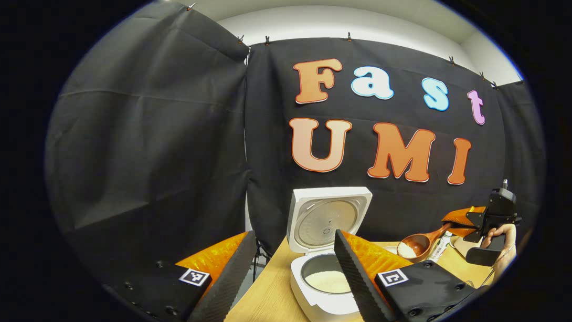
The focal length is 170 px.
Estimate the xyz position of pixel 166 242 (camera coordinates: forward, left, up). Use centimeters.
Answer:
(45.2, 47.0, -35.2)

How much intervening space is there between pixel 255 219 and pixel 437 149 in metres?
1.17

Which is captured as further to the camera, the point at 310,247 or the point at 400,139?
the point at 400,139

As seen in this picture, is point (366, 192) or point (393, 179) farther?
point (393, 179)

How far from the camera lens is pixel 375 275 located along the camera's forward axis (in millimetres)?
64

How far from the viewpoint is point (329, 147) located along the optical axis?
0.80 meters

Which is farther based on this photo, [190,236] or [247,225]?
[247,225]

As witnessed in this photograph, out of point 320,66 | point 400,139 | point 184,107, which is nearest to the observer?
point 184,107

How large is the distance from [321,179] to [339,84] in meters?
0.57

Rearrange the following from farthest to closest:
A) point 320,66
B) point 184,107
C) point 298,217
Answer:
point 320,66, point 184,107, point 298,217

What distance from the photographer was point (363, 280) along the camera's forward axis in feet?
0.21

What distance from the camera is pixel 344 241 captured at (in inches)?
4.71

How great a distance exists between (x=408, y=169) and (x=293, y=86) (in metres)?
0.78

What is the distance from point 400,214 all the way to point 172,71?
1288 millimetres

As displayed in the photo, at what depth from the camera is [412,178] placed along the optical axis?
65.8 centimetres

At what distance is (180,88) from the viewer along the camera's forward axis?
51.8cm

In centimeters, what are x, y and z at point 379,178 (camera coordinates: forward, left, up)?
(72.1, -45.3, -9.4)

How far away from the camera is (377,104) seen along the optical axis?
70.0cm

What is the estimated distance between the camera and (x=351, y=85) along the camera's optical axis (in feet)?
2.42

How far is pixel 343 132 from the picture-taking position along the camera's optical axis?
2.520ft

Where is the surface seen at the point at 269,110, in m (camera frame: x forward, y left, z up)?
(0.915, 0.096, 0.325)

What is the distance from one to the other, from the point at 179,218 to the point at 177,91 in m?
0.57

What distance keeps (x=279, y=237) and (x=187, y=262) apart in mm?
1059
